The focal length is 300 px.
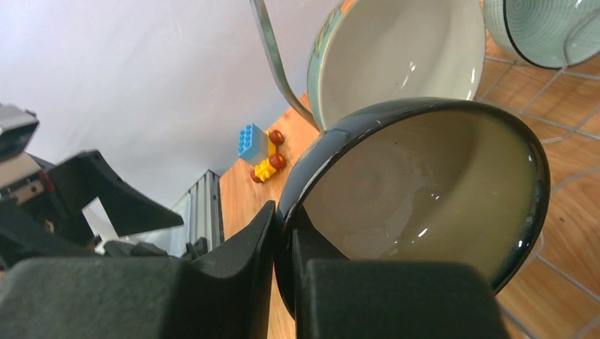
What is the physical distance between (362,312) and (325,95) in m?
0.196

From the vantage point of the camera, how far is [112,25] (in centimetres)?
52.2

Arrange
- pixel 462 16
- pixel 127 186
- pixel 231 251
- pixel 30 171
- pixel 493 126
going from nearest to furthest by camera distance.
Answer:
pixel 231 251 < pixel 493 126 < pixel 462 16 < pixel 30 171 < pixel 127 186

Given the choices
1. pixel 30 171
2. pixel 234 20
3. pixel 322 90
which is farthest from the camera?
pixel 234 20

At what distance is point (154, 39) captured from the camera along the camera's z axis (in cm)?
55.0

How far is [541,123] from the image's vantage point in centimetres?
26.3

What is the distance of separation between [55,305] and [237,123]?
663 mm

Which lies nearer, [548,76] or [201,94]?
[548,76]

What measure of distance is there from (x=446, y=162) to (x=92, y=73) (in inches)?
24.77

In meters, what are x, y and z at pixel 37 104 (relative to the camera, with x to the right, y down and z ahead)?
(-0.486, -0.118, 0.565)

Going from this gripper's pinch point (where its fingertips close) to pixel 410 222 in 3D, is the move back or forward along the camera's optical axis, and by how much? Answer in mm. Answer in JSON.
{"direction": "forward", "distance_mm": 25}

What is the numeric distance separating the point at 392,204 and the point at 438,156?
0.036m

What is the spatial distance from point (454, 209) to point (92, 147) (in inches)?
27.43

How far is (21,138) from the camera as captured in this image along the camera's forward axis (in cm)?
24.3

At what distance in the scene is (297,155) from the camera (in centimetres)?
50.1

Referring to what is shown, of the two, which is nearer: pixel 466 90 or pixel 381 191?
pixel 381 191

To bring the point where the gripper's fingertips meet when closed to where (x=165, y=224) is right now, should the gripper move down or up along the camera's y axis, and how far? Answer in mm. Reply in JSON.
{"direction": "down", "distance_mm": 43}

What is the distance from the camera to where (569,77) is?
0.266 metres

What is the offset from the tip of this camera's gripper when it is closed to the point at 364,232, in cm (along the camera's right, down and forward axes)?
(4.3, 1.7, 2.0)

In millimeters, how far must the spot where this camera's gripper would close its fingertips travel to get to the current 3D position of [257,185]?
394

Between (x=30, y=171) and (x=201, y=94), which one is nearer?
(x=30, y=171)

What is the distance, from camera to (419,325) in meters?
0.030

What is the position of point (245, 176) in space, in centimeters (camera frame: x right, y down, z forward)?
(-9.8, 1.8, 58.3)

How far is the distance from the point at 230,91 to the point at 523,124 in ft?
1.902

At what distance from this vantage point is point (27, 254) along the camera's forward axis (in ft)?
0.701

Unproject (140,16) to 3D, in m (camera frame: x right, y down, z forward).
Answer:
(-0.273, -0.264, 0.526)

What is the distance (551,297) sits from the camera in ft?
0.652
